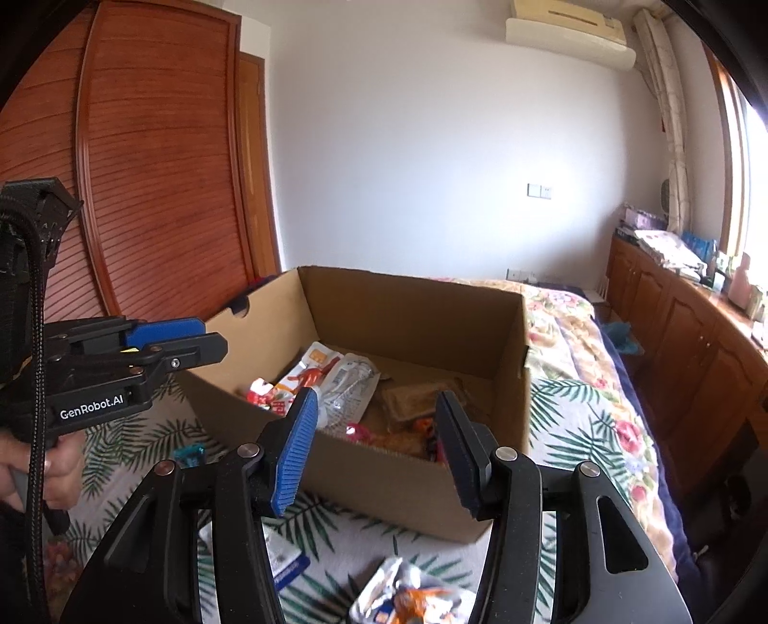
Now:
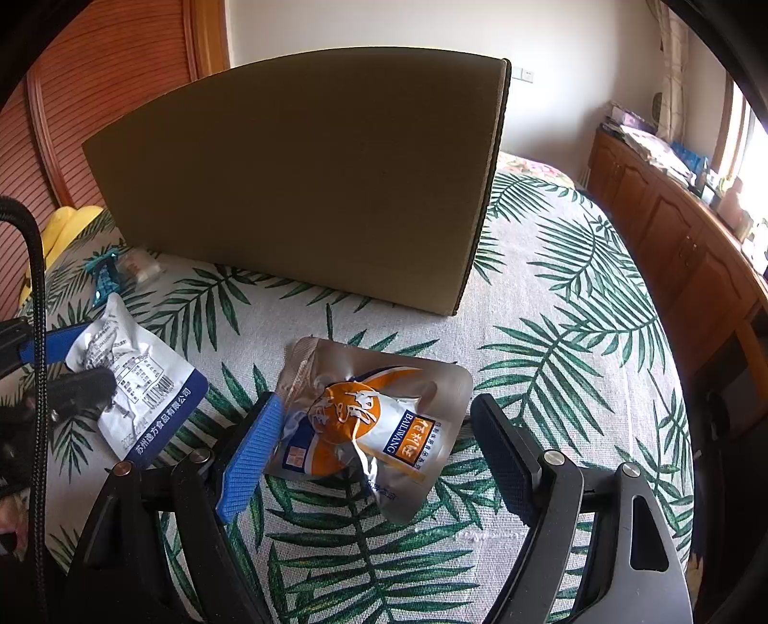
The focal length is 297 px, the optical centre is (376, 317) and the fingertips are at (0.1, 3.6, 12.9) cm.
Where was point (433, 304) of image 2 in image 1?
[461, 540]
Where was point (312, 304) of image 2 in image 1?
[383, 535]
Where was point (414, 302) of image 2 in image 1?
[449, 538]
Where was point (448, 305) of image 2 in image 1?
[470, 540]
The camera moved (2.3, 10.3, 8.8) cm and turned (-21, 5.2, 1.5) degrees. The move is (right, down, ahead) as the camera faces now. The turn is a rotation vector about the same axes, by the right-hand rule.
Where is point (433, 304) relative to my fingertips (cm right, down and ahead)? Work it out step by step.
Match in image 1: (461, 540)
Lens distortion: too large to triangulate
Estimated depth ≈ 14.4 cm
Right of the camera = (x − centre x) × depth / focal length = (433 − 376) × 14.4 / 297 = 2.8 cm
Down from the camera = (y − centre y) × depth / focal length = (304 − 317) × 14.4 / 297 = -0.6 cm
Offset = (right, down, depth) − fingertips = (2.8, -0.6, 14.4) − (0.1, 3.6, 12.9) = (2.7, -4.2, 1.5) cm
Between the fingers? no
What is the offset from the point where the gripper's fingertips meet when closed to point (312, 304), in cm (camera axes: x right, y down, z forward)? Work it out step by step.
Match in image 1: (383, 535)
Lens distortion: too large to triangulate
Estimated depth ≈ 15.6 cm
Right of the camera = (x − centre x) × depth / focal length = (312 − 376) × 15.6 / 297 = -3.4 cm
Down from the camera = (y − centre y) × depth / focal length = (304 − 317) × 15.6 / 297 = -0.7 cm
Offset = (right, down, depth) − fingertips = (-3.4, -0.7, 15.6) − (0.1, 3.6, 12.9) = (-3.5, -4.3, 2.7) cm
Between the fingers? no
